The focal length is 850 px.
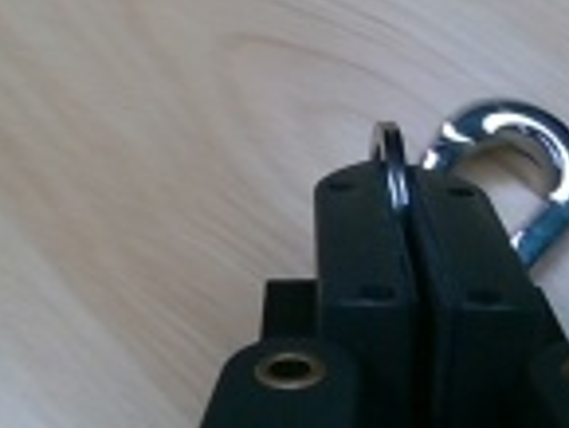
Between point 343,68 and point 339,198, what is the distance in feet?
0.160

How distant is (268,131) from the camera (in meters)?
0.137

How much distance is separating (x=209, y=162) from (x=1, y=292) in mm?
37

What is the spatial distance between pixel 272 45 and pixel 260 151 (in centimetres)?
2.1

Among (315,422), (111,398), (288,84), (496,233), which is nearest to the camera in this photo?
(315,422)

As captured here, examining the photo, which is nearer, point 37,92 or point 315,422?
point 315,422

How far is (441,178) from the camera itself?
10.0 cm

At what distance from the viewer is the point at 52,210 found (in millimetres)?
136

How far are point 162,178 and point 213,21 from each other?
0.032 m

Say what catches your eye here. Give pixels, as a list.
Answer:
- key ring (390,147)

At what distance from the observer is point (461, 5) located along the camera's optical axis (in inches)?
5.66

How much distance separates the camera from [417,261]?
9.0cm

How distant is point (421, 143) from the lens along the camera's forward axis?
12.6cm

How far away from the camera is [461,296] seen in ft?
0.253

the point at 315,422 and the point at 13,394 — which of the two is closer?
the point at 315,422

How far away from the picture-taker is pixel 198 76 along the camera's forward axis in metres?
0.145

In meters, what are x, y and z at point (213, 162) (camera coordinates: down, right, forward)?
(-0.008, -0.011, 0.136)

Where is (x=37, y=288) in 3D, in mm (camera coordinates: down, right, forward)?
(11, -37, 130)
